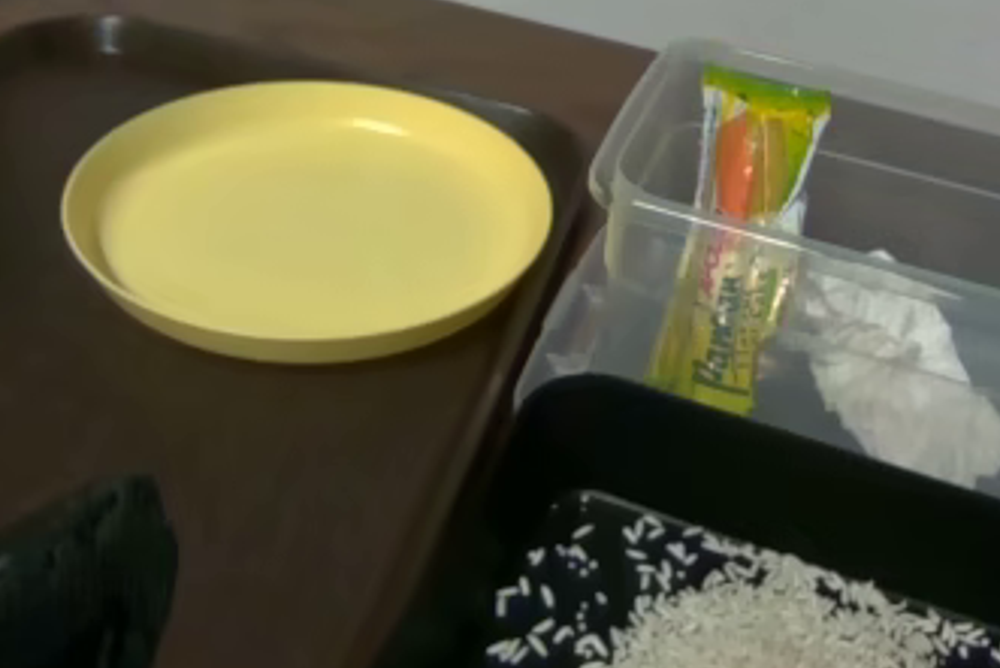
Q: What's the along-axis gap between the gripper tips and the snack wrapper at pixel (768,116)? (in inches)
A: Around 10.2 in to go.
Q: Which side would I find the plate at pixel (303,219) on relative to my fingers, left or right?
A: Hmm, left.
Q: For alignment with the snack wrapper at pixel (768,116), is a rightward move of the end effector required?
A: Yep.
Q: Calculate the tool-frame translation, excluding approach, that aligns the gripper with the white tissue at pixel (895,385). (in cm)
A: It's 8.6 cm right and 12.5 cm down.
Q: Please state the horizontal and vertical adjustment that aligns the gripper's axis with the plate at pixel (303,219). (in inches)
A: Go 5.4 in left and 4.2 in down.
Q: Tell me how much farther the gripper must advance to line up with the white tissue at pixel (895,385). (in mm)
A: I'd say 200 mm.
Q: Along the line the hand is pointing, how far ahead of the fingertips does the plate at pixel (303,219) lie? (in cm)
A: Still 28.8 cm.
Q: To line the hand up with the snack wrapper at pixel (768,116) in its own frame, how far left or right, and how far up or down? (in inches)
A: It's 1.8 in right and 2.0 in down.
